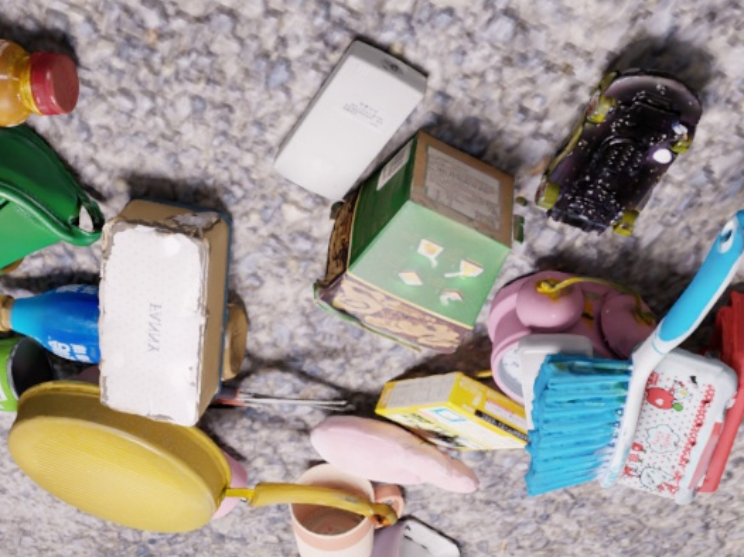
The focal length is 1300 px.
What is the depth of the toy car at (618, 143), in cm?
84.1
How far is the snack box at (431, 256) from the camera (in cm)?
89.8
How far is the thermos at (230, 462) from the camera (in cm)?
123.6
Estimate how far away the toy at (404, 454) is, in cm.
117.7
